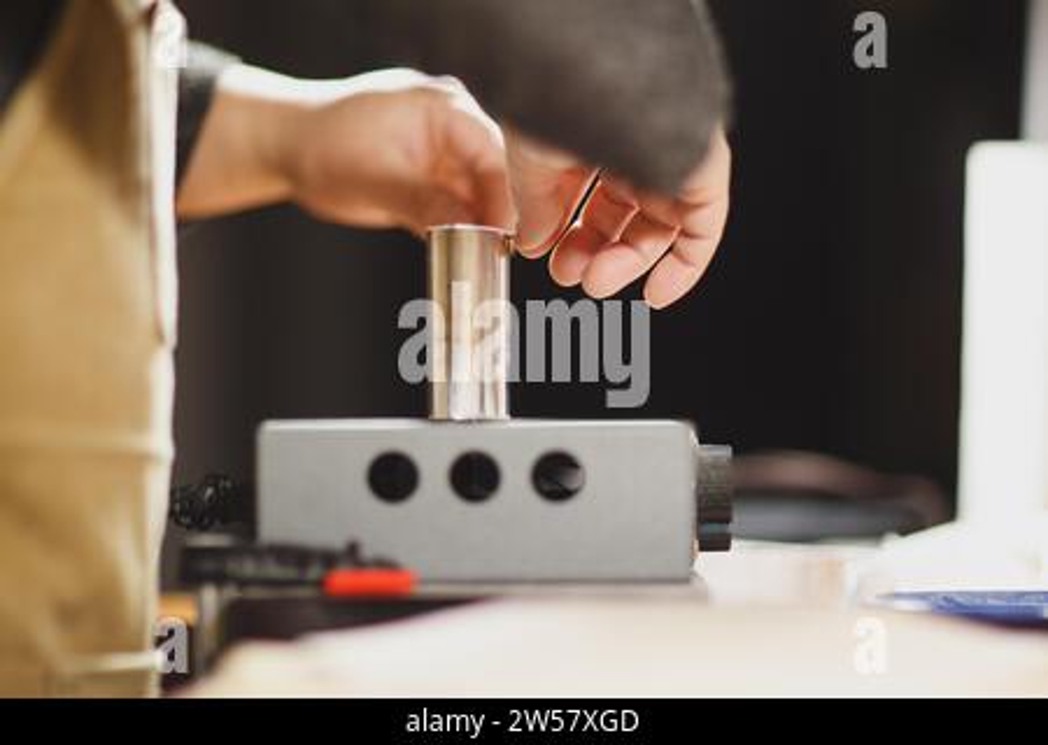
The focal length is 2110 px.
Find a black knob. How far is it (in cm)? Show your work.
Position in the image: (716, 499)
Opposite edges: (716, 445), (716, 550)
Span in the image = 550 - 445 = 105 px
Actual span ~ 4.5 cm
Depth = focal length * actual span / span in the image = 2110 * 4.5 / 105 = 90.4 cm
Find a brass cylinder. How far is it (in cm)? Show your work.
Position in the image: (469, 322)
Opposite edges: (469, 226), (469, 420)
Span in the image = 420 - 226 = 194 px
Actual span ~ 8.3 cm
Depth = focal length * actual span / span in the image = 2110 * 8.3 / 194 = 90.3 cm
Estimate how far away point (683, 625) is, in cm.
121.1
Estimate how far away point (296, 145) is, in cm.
116.4
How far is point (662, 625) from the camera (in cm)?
120.9
